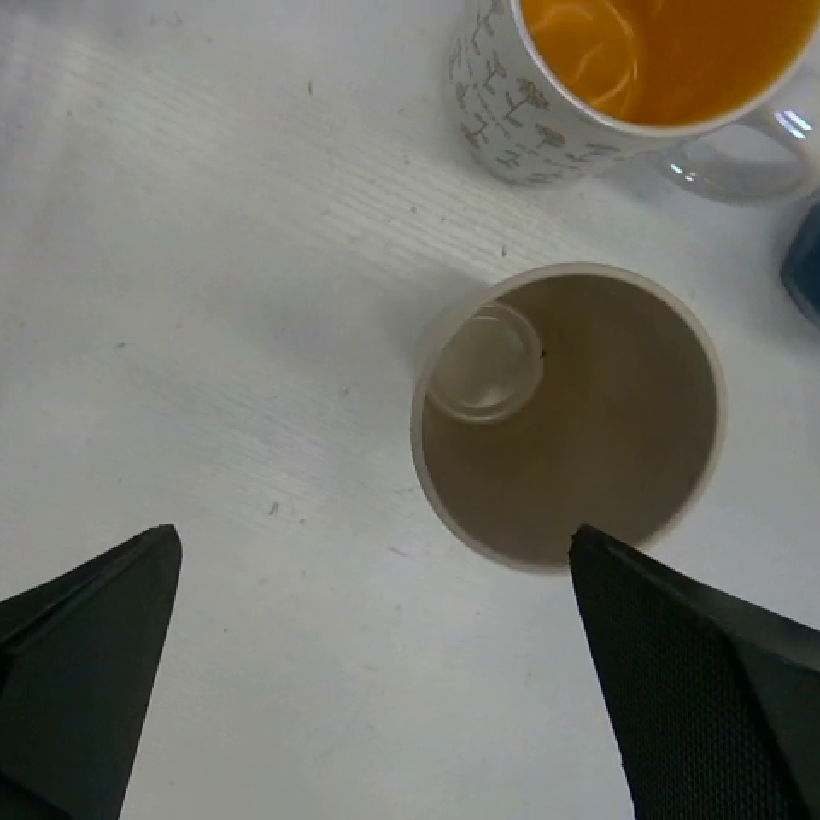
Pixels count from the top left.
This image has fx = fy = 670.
Input: Is the hand placed to the right of the beige cup at 571,393? (Y/N)
Output: N
Input: Quick check: if the gripper pushes 16 cm straight ahead, do the fingertips stop short of the beige cup at 571,393? (Y/N)
Output: N
